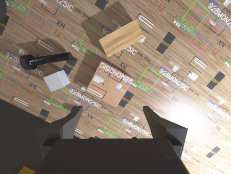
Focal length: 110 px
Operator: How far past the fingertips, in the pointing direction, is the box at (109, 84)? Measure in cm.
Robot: 13.9 centimetres
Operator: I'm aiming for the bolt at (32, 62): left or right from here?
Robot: left
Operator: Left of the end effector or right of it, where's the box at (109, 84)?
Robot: left
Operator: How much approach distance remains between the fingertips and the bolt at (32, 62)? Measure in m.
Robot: 0.137 metres
